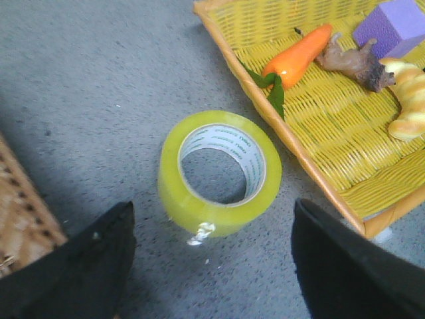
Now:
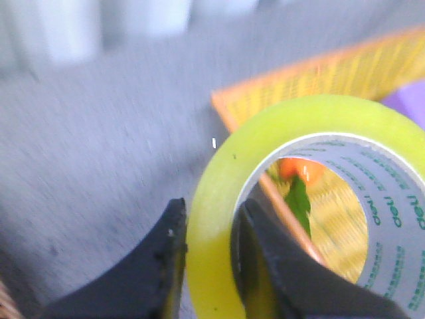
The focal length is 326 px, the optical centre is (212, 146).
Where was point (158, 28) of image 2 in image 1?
out of view
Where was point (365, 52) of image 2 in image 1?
out of view
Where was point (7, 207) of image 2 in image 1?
[8, 96]
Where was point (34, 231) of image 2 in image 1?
[31, 116]
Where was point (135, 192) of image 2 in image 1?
[125, 90]
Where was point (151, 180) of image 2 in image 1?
[141, 81]
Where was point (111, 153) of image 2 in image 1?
[102, 57]
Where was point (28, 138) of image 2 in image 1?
[26, 43]
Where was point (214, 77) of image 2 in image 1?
out of view
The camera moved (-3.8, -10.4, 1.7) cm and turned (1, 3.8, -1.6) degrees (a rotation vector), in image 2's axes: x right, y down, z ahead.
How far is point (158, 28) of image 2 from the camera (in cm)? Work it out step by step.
Match in image 1: out of view, so can't triangulate
Depth ~ 45.1 cm
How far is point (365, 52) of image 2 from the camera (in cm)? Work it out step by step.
Match in image 1: out of view, so can't triangulate
Depth ~ 40.6 cm
